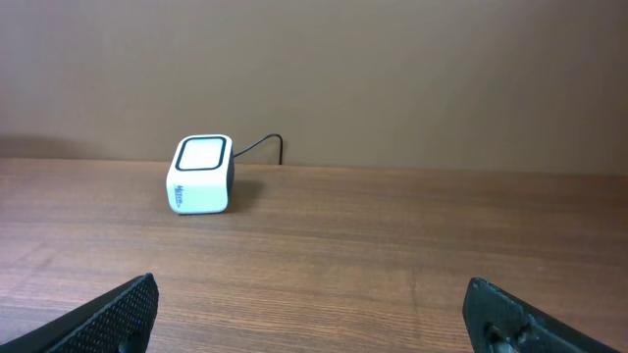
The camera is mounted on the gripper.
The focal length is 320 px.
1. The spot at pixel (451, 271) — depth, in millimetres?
363
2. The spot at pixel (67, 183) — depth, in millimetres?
589
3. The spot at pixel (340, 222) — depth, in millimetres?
458
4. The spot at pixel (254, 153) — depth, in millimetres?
645
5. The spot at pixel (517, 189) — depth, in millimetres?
535
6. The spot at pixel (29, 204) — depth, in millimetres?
523
